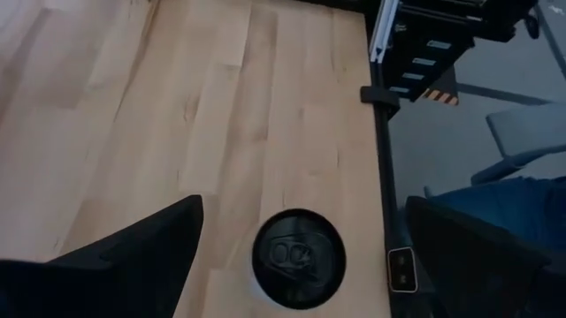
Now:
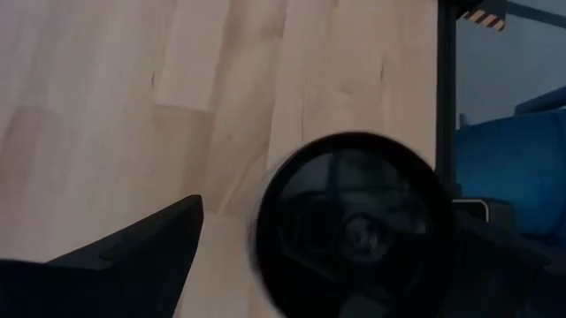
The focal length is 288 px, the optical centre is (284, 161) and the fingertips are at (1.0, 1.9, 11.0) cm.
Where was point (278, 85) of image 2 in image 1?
[265, 172]
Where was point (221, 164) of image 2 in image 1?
[226, 231]
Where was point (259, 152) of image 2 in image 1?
[253, 222]
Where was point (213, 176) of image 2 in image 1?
[221, 240]
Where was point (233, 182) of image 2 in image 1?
[235, 244]
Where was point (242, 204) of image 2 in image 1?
[242, 260]
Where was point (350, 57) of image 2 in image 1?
[315, 150]
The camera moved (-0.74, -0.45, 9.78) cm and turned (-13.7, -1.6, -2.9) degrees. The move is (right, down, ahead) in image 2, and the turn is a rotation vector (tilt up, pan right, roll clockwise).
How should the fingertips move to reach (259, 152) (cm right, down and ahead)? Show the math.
In image 1: (253, 222)
Lens distortion: small
With the camera's turn undone = (253, 222) rotated by (13.7, 1.6, 2.9) degrees = (260, 151)
Parallax in x = 260 - 259 = 1 px, too small to triangulate
Depth by eye ≈ 23.0 cm
Right of the camera = (x - centre x) × depth / focal length = (259 - 284) × 23.0 / 288 = -2.0 cm
Down from the camera = (y - centre y) × depth / focal length = (152 - 161) × 23.0 / 288 = -0.7 cm
Offset = (right, down, depth) - fingertips = (-2.0, -0.7, 23.0) - (1.0, 1.9, 11.0) = (-3.0, -2.6, 12.0) cm
Between the fingers? no
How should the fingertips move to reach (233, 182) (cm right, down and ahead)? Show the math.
In image 1: (235, 244)
Lens distortion: small, but the parallax is too slight for a reliable depth
Depth by eye ≈ 22.3 cm
Right of the camera = (x - centre x) × depth / focal length = (233 - 284) × 22.3 / 288 = -3.9 cm
Down from the camera = (y - centre y) × depth / focal length = (182 - 161) × 22.3 / 288 = 1.6 cm
Offset = (right, down, depth) - fingertips = (-3.9, 1.6, 22.3) - (1.0, 1.9, 11.0) = (-4.9, -0.3, 11.3) cm
Between the fingers? no
